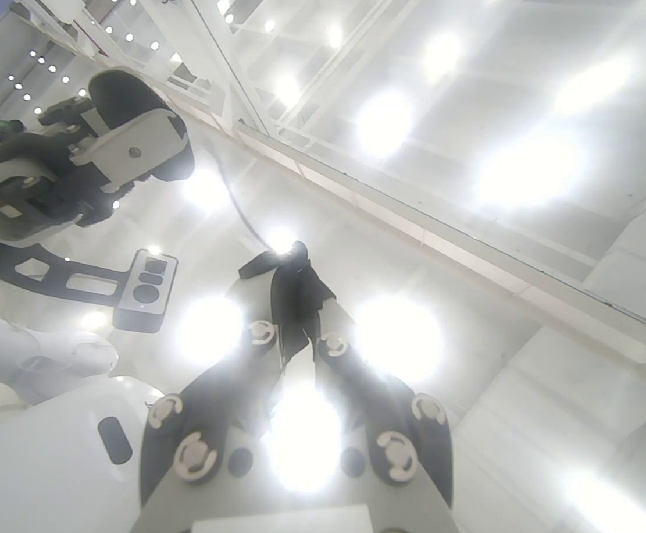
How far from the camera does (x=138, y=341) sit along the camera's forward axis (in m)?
3.830

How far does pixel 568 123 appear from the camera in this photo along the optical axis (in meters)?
2.635

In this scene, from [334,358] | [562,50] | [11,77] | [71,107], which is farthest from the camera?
[11,77]

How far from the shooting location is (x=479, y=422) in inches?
90.12

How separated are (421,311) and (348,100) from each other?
9.629ft

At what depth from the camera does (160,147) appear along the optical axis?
0.490ft

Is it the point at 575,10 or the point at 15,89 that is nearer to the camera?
the point at 575,10

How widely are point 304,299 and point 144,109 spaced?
14.3 cm

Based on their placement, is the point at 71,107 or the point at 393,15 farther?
the point at 393,15

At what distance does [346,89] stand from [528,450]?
424.6 centimetres

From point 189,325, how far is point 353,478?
4.254 meters

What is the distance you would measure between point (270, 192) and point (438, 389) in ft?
11.239

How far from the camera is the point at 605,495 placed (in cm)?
176.9

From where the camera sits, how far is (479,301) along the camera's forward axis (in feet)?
9.247

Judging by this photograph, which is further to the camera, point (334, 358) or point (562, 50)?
point (562, 50)

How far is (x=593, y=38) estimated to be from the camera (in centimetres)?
287.2

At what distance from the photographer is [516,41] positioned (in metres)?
3.322

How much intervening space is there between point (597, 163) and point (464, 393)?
232.1cm

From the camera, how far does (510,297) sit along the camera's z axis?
233.8 cm

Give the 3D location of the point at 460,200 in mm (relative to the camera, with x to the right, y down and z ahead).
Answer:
(1428, -684, 2909)

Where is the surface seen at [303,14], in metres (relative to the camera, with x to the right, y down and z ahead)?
(-0.363, -4.173, 4.495)

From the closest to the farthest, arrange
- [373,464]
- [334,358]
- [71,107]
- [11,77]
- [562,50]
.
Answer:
1. [373,464]
2. [334,358]
3. [71,107]
4. [562,50]
5. [11,77]

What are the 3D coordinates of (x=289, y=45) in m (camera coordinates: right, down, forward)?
(-0.576, -3.605, 4.397)
